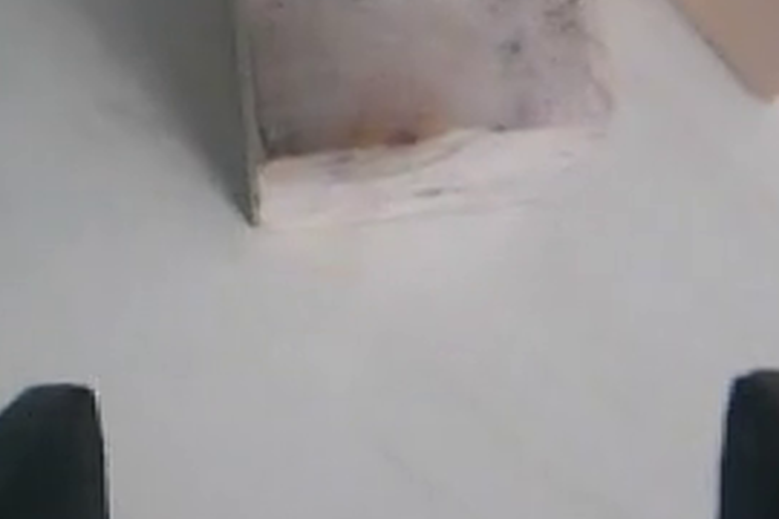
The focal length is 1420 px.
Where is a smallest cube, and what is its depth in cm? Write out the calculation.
Location: (416, 15)
Edge pixels: (238, 30), (591, 4)
Apparent size = √((591 − 238)² + (30 − 4)²) = 354 px
Real size ≈ 3.9 cm
Depth = focal length × real size / apparent size = 1420 × 3.9 / 354 = 15.6 cm
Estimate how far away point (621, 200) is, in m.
0.194
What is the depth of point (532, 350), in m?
0.187
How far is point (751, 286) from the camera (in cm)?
19.2
